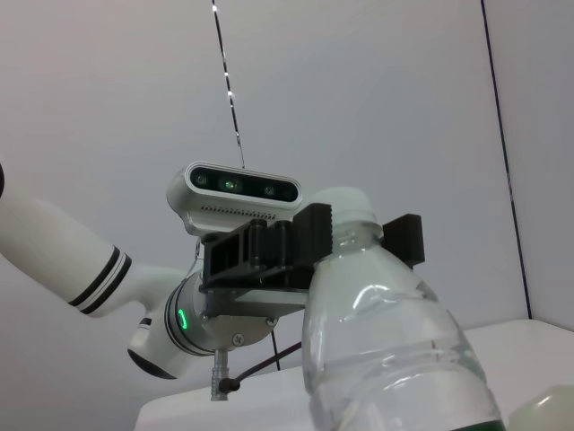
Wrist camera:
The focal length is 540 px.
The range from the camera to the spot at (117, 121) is 77.4 centimetres.
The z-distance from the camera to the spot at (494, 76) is 84.4 centimetres.
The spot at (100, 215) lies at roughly 77.6 centimetres from the camera.
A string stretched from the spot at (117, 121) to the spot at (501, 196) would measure 58.8 centimetres.
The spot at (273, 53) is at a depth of 80.5 centimetres.
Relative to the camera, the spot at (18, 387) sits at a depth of 75.4 centimetres.
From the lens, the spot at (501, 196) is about 85.3 centimetres away.
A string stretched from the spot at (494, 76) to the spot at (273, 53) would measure 34.3 centimetres.
